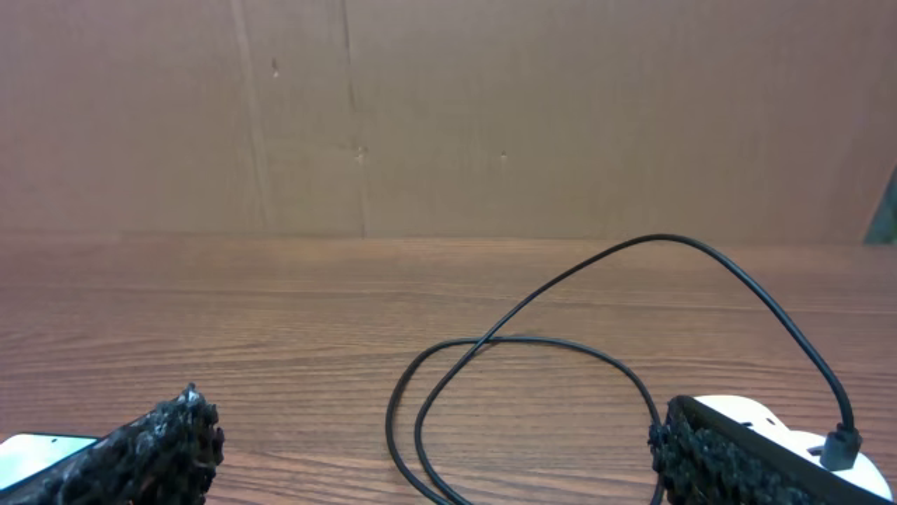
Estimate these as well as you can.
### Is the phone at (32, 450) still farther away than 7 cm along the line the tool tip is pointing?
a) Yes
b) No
a

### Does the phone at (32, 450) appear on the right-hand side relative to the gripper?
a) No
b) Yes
a

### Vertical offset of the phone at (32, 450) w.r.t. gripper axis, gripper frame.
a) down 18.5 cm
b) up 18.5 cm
a

